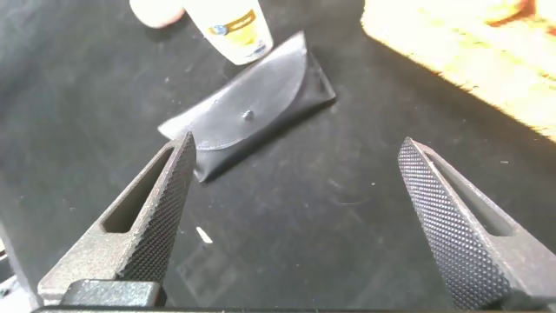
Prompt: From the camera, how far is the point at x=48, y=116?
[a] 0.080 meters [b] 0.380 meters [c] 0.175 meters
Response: [b] 0.380 meters

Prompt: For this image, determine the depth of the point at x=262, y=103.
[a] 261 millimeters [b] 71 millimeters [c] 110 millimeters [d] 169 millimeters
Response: [a] 261 millimeters

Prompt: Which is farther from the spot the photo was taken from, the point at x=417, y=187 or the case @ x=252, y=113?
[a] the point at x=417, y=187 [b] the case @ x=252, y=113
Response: [b] the case @ x=252, y=113

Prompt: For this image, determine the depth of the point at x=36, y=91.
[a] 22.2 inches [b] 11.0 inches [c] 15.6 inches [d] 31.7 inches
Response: [c] 15.6 inches

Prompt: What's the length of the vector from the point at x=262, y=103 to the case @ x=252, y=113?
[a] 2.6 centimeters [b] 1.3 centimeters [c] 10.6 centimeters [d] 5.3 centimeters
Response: [b] 1.3 centimeters

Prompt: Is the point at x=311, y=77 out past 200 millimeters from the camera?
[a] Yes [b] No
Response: [a] Yes

